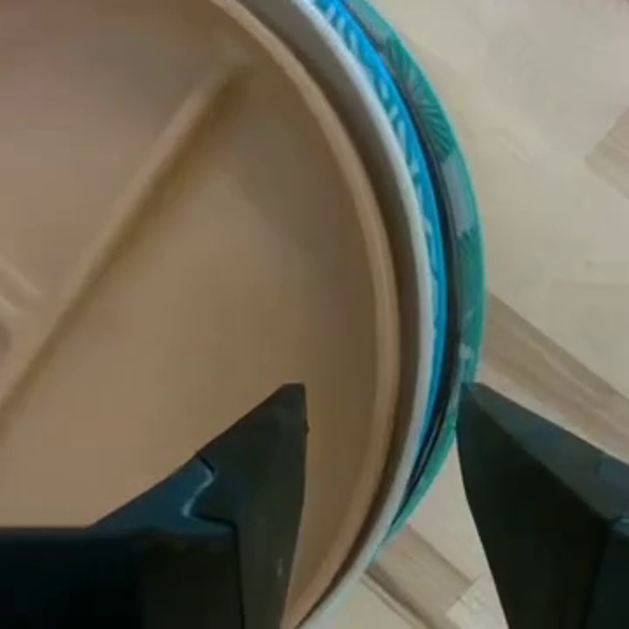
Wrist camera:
The sideways and vertical offset from the gripper's axis to the brown wooden divided plate near x=53, y=262 is 10.3 cm left and 0.7 cm up.
For the fingertips to be even with the brown wooden divided plate near x=53, y=262, the arm must advance 7.6 cm.
